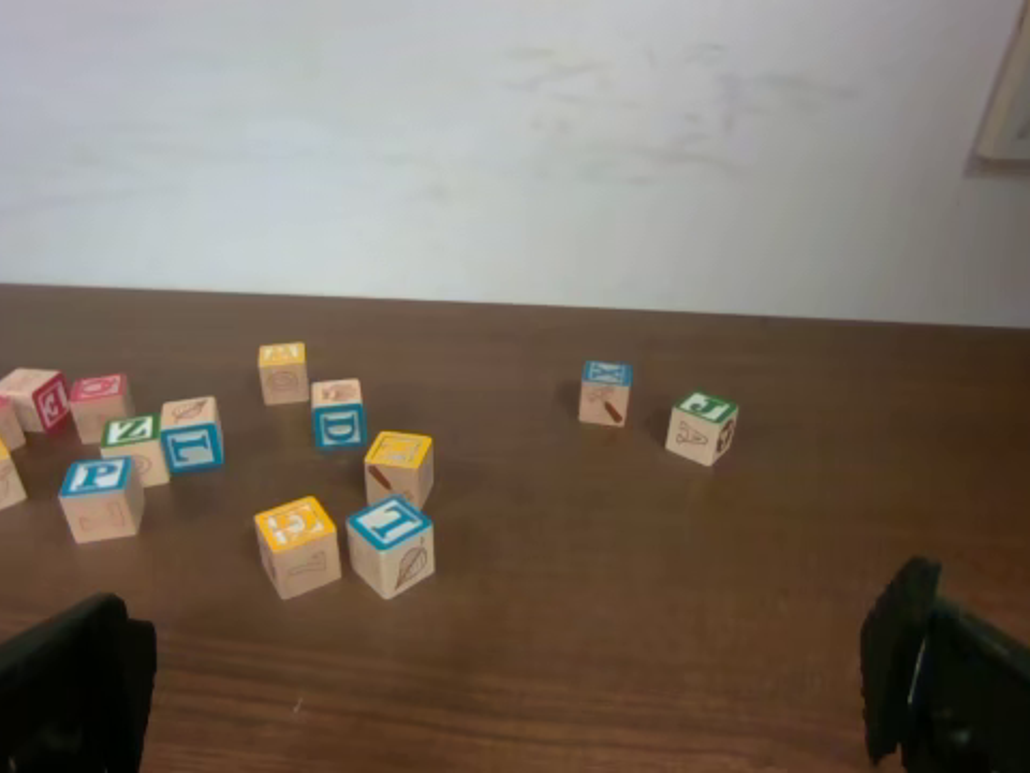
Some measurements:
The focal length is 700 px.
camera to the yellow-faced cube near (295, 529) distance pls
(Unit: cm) approximately 32.4 centimeters
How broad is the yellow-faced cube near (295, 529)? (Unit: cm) approximately 3.3 centimeters
